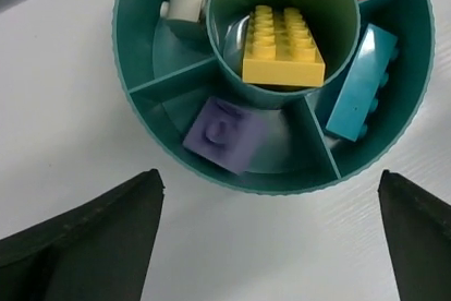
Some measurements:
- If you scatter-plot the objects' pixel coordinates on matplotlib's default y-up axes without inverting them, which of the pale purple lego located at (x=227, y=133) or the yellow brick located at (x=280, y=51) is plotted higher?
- the pale purple lego
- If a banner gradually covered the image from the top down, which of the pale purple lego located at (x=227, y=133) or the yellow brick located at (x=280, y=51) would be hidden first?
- the yellow brick
